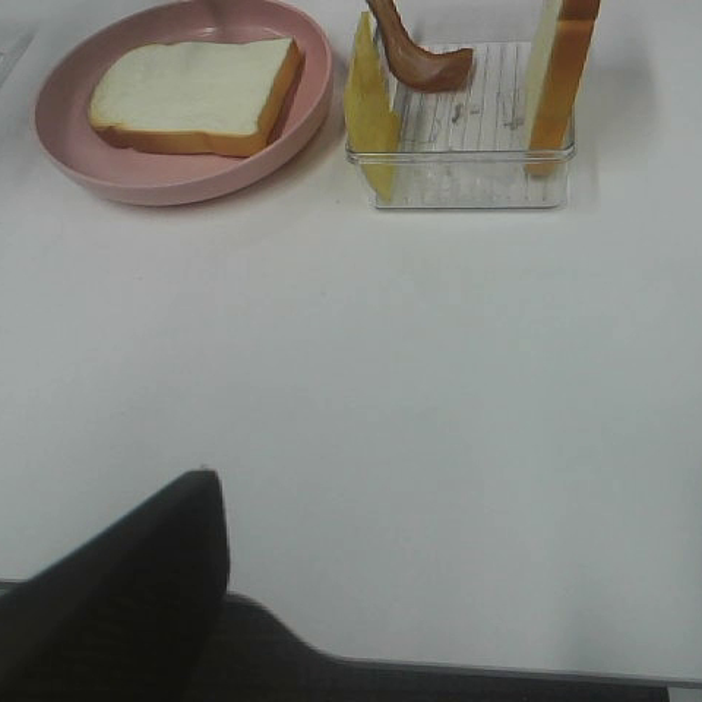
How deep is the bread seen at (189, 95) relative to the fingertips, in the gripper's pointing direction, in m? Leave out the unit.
0.414
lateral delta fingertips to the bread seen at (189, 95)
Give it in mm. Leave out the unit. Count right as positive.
-172
